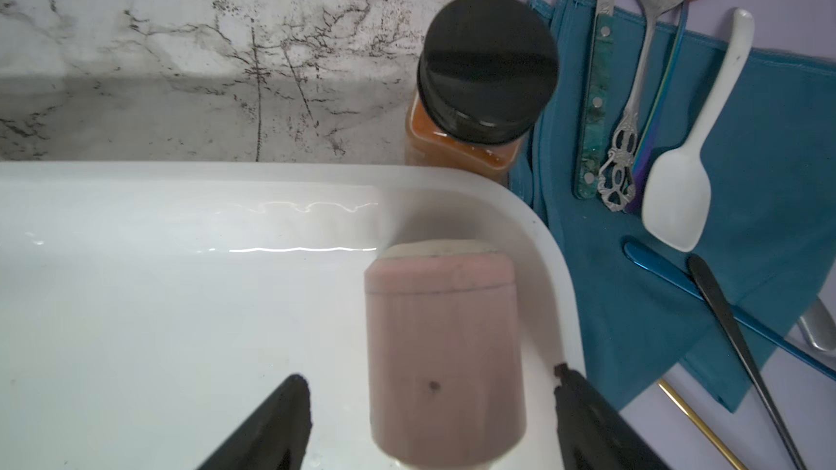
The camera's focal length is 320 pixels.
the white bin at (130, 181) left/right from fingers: 106 millimetres to the left
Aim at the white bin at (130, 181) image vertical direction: Up
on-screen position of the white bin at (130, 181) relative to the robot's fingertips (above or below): Above
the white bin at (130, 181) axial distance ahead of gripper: 42 millimetres
